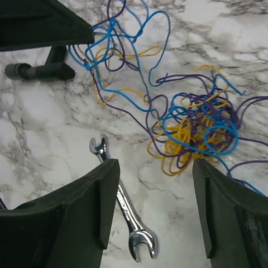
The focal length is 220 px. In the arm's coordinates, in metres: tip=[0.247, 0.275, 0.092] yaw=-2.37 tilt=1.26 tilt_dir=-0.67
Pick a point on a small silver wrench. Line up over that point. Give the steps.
Small silver wrench: pixel (130, 224)
Where the gripper would land: (187, 180)
Gap right in the image ≈ -0.061 m
Gap up in the image ≈ -0.040 m
Image right, in the arm's axes = (cos(yaw), sin(yaw)) = (cos(-2.37), sin(-2.37)) = (-0.717, -0.697)
Image up, in the arm's axes = (-sin(yaw), cos(yaw)) = (0.697, -0.717)
Move = gap right × image right + gap up × image up = -0.061 × (-0.717, -0.697) + (-0.040) × (0.697, -0.717) = (0.016, 0.071) m
Target = tip + move = (0.247, 0.275) + (0.016, 0.071) = (0.263, 0.346) m
Distance to move = √(0.016² + 0.071²) = 0.073 m
Lined up to begin with (within 0.02 m)? 0.073 ≥ 0.02, so no
